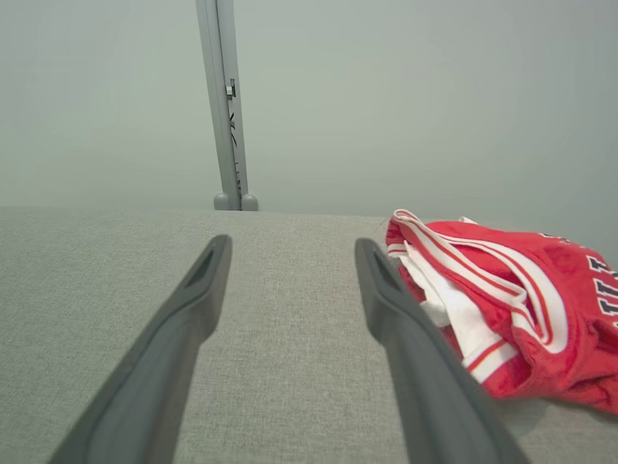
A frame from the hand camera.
1. Along the viewing direction, how far away is point (177, 226)?
A: 15.5 centimetres B: 25.5 centimetres C: 42.0 centimetres
C
2. Is point (396, 173) nearer the camera than point (124, 373) is?
A: Yes B: No
B
3. how far away is point (447, 107) from the camera in this shot
A: 42.7 centimetres B: 62.7 centimetres
B
4. What's the distance between point (447, 107) and point (561, 81)?
A: 36.2 centimetres B: 20.3 centimetres
B
5. Along the viewing direction, how far away is point (341, 434)?
A: 13.0 centimetres B: 8.3 centimetres C: 5.3 centimetres D: 20.3 centimetres
D
6. Distance of point (561, 81) from the lens?
A: 102.5 centimetres B: 18.9 centimetres C: 58.3 centimetres D: 33.2 centimetres
C
